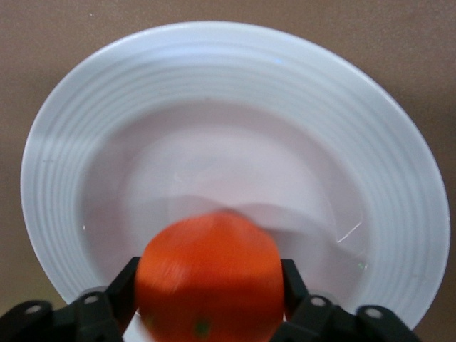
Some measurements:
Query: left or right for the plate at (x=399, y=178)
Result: Right
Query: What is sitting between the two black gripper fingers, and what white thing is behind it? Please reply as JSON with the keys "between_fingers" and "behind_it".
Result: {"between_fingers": "orange", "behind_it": "plate"}
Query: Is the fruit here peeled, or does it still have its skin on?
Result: skin still on
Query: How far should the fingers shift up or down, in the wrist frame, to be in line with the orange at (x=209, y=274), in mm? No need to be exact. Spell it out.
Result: Up twenty-five millimetres
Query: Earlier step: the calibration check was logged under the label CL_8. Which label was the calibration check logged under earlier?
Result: The calibration check was logged under the label CL_8.
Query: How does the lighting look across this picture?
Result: The light is fairly dim and soft, with faint shadows and a pale highlight near the top rim of the dish.
